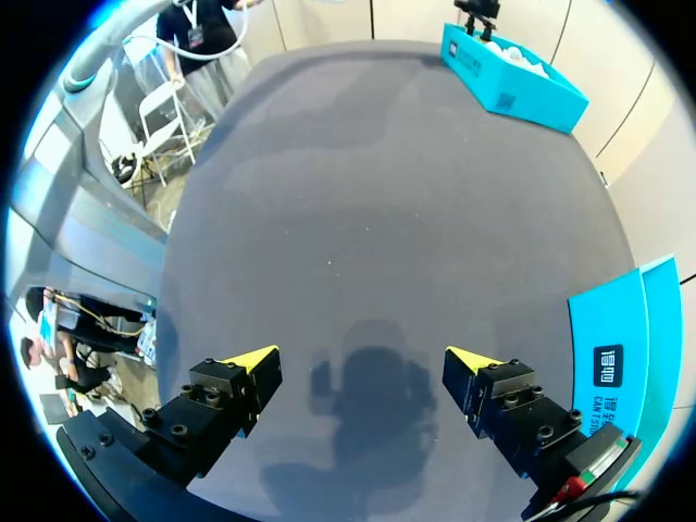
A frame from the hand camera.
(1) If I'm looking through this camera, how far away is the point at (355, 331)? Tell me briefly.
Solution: Roughly 0.244 m from the viewpoint.
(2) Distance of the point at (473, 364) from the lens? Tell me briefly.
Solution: Maybe 0.083 m.
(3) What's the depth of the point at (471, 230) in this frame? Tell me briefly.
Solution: 0.274 m.
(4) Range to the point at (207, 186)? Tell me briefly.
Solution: Looks like 0.331 m.
